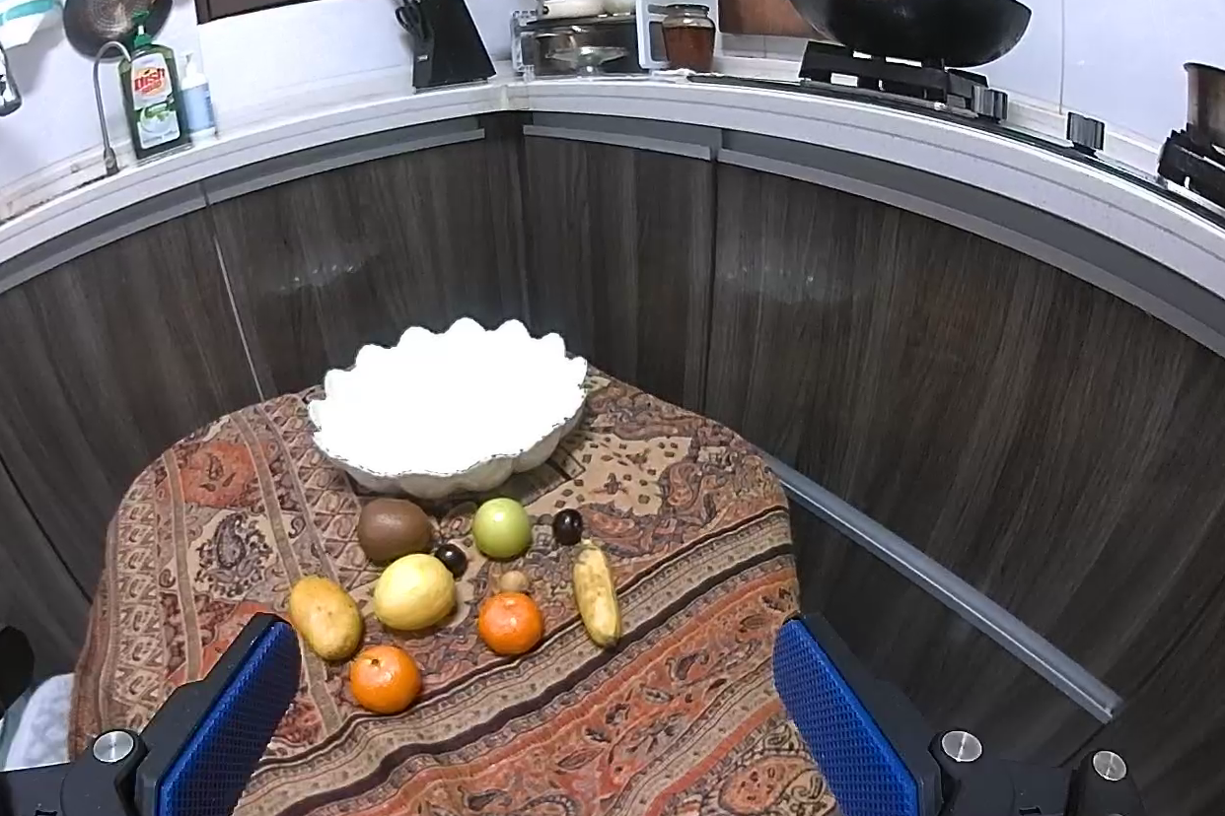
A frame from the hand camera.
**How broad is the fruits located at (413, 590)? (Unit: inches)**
2.4 inches.

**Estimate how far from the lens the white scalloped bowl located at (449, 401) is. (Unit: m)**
0.686 meters.

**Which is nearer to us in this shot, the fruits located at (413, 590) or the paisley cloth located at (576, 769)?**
The paisley cloth.

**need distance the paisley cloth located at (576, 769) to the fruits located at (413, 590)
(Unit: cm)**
16.8 centimeters.

